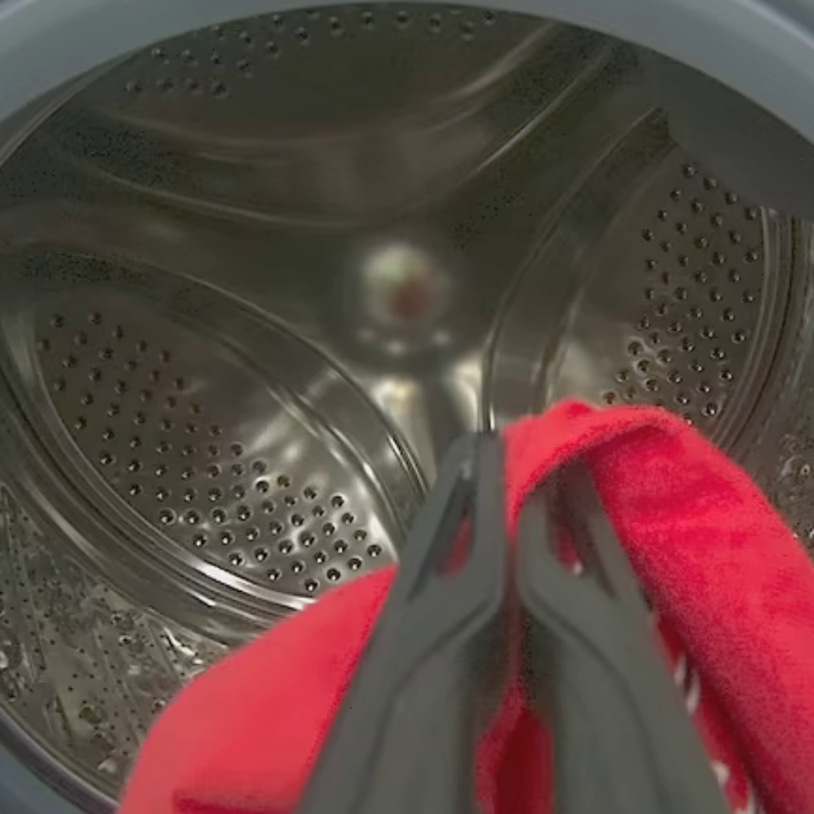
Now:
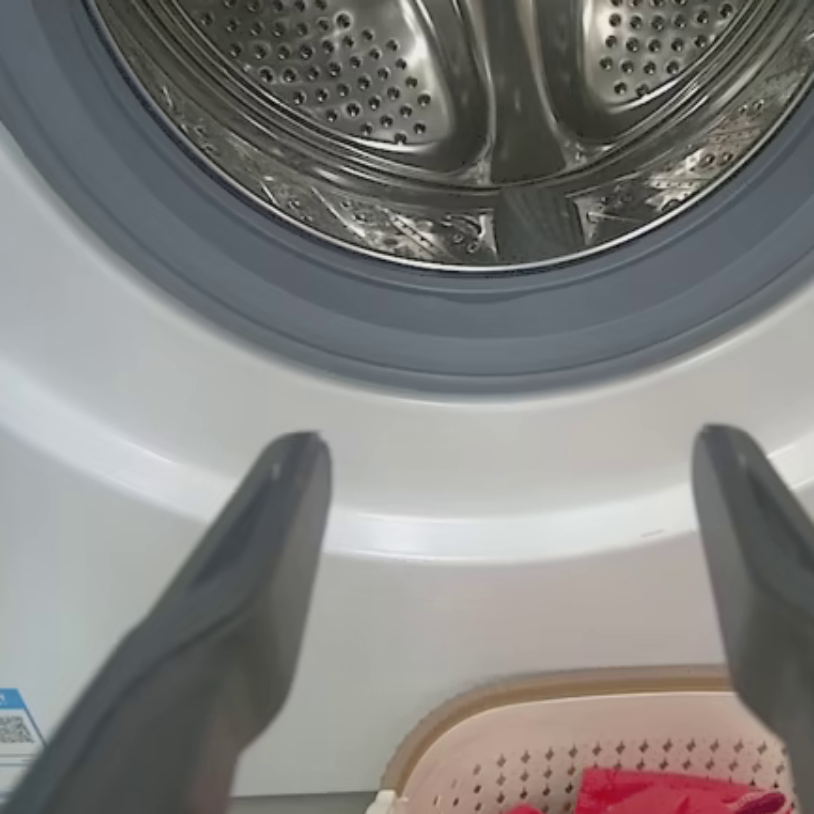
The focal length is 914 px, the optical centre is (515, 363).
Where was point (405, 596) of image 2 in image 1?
out of view
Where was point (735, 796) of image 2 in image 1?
out of view
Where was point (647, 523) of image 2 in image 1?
out of view
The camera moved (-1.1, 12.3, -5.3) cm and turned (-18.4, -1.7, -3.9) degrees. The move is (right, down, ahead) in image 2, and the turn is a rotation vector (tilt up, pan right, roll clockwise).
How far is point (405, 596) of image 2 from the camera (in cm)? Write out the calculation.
In image 1: out of view, so can't triangulate
Depth ≈ 43.1 cm
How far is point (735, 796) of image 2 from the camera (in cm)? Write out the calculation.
In image 1: out of view, so can't triangulate
Depth ≈ 48.2 cm
